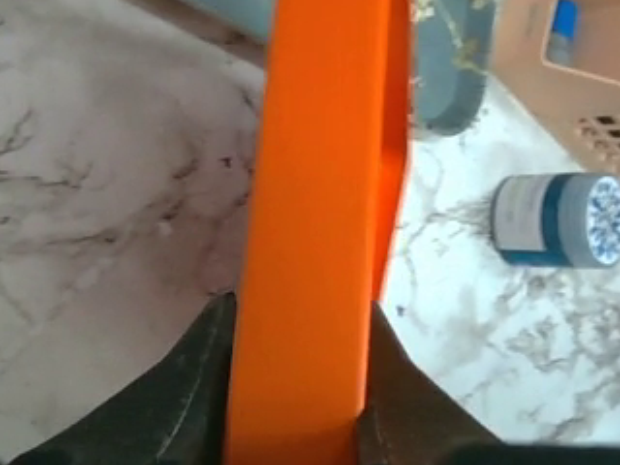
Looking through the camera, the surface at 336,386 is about 8.8 cm away.
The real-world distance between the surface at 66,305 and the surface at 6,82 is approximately 9.0 cm.
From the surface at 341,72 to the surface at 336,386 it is 4.0 cm.
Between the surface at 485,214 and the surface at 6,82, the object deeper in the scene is the surface at 485,214.
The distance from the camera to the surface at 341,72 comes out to 9.8 cm.
